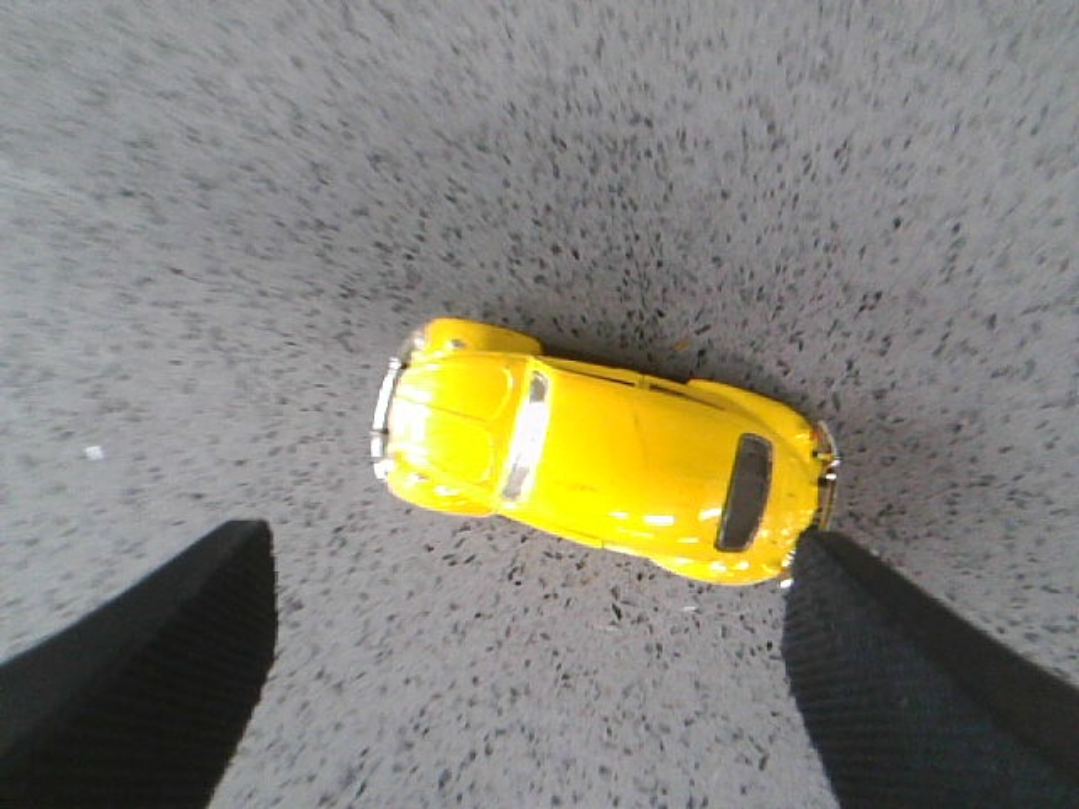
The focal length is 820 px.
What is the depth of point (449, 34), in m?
0.227
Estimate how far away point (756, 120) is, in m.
0.219
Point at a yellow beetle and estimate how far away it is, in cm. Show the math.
Pixel: (698, 476)
Edge pixels: (380, 394), (828, 513)
Apparent span = √((828 − 380)² + (513 − 394)²) = 464 px
True span ≈ 10.8 cm
Depth = focal length × true span / apparent span = 820 × 10.8 / 464 = 19.1 cm
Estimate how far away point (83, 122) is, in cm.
23.3
